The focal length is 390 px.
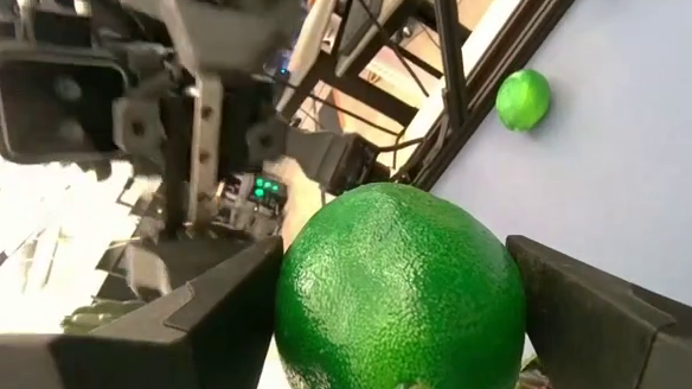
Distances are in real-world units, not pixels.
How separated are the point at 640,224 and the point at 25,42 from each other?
367 millimetres

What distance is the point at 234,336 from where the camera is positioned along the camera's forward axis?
0.075 metres

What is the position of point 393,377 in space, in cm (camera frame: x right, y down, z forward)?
(0.9, 3.5, 7.2)

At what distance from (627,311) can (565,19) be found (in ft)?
1.528

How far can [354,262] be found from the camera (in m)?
0.083

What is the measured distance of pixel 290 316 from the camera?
0.086 m

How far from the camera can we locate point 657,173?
0.880 feet

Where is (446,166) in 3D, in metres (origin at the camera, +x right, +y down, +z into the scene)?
(0.136, -0.038, 0.516)

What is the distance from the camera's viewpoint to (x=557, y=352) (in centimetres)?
8.2

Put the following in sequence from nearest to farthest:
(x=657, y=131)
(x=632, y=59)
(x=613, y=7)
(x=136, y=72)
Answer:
1. (x=136, y=72)
2. (x=657, y=131)
3. (x=632, y=59)
4. (x=613, y=7)

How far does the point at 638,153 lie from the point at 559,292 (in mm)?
280

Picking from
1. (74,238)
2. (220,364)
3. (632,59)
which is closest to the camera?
(220,364)

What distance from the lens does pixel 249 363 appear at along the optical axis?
83 millimetres

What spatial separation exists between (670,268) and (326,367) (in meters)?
0.269

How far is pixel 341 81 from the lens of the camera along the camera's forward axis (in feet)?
3.500

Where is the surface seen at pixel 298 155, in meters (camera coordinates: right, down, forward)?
(-0.063, -0.051, 0.515)

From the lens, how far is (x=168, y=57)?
0.173 meters

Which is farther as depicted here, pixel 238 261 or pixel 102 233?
pixel 102 233

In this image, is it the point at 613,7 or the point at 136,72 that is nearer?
the point at 136,72

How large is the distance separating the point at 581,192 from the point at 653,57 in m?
0.127

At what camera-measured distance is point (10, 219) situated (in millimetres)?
4088

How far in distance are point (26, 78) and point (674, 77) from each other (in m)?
0.406

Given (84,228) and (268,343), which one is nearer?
(268,343)
